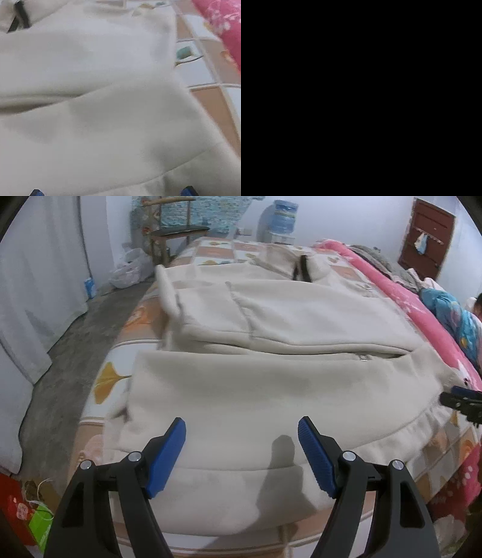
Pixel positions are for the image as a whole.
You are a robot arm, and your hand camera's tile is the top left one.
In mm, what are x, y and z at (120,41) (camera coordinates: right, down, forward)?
(1, -71, 241)

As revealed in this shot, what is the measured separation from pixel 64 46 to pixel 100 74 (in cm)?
8.7

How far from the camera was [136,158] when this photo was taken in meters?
0.142

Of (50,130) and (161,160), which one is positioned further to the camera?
(50,130)

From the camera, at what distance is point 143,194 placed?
0.415 ft

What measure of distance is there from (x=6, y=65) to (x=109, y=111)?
0.166 metres

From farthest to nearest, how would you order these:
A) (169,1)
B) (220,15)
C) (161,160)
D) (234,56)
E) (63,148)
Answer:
1. (169,1)
2. (220,15)
3. (234,56)
4. (63,148)
5. (161,160)

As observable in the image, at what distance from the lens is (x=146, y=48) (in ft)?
0.757

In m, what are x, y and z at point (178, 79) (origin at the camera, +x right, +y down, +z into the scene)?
(0.054, -0.018, 0.179)

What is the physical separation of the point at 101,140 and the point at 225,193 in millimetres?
101

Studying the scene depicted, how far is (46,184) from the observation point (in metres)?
0.137

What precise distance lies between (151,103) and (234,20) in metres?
0.268

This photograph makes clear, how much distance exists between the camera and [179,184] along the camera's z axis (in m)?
0.120

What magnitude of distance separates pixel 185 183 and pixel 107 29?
0.723ft

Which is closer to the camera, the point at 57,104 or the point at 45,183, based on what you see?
the point at 45,183

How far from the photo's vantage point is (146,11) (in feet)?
1.022

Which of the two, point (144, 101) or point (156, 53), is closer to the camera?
point (144, 101)

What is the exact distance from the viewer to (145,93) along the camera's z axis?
17.2 cm

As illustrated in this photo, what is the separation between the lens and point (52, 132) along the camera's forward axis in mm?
162

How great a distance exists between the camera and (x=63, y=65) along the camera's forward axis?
210 millimetres

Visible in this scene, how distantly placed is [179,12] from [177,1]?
0.070m

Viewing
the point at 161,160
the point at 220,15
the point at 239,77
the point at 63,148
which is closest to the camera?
the point at 161,160

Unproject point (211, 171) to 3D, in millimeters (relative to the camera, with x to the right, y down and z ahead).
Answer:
(59, 45, 111)
